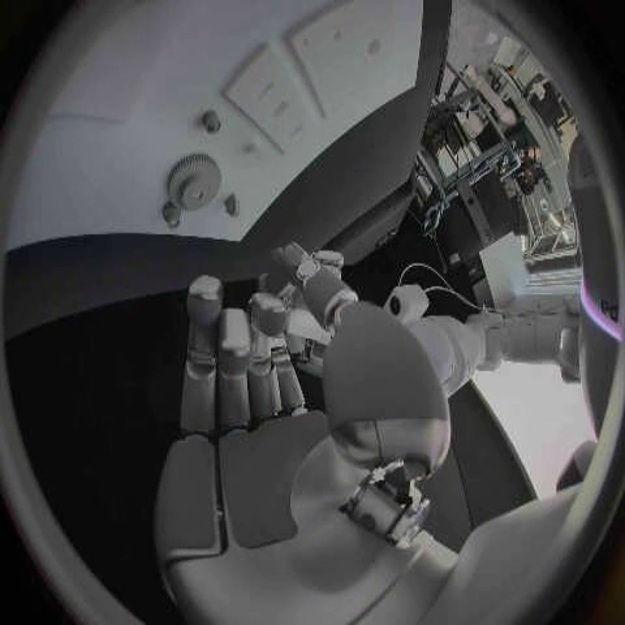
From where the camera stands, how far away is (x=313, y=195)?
1.131 ft

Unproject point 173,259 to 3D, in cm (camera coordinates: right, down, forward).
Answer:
(-22.4, -7.1, 23.9)

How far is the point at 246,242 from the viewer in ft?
1.17

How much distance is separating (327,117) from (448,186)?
3.564ft

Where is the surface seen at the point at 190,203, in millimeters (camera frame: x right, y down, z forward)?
(-127, -95, 152)

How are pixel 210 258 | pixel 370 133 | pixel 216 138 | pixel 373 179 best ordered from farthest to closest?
1. pixel 373 179
2. pixel 210 258
3. pixel 370 133
4. pixel 216 138

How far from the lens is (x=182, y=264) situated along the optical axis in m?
0.27

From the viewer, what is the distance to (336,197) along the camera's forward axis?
0.40 metres

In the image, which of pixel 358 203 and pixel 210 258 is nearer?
pixel 210 258

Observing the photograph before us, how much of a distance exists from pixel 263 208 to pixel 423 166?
3.266ft

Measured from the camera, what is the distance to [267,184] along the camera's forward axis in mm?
235

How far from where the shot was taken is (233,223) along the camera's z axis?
0.870 ft

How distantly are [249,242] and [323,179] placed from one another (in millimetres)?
190

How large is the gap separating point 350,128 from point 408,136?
0.631 feet

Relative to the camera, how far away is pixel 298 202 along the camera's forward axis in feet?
1.10

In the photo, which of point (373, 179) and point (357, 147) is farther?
point (373, 179)

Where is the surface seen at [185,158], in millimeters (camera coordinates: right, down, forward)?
(-120, -122, 122)

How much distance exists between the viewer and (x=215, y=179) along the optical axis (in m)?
0.16

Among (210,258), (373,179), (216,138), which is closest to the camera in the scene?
(216,138)

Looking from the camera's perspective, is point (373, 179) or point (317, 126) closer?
point (317, 126)

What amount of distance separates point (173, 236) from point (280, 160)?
0.572 ft

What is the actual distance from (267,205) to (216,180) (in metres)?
0.13

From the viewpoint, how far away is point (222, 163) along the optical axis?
0.16 m
